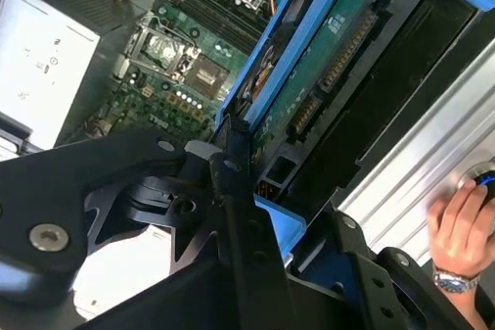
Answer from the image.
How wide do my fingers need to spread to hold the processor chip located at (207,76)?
Around 1.6 inches.
